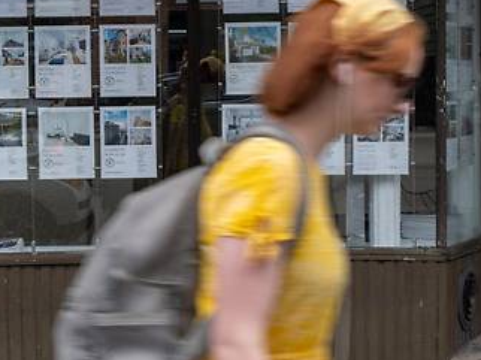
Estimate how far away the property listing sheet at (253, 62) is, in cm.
533.2
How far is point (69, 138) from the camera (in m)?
5.320
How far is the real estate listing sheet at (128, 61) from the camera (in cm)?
530.9
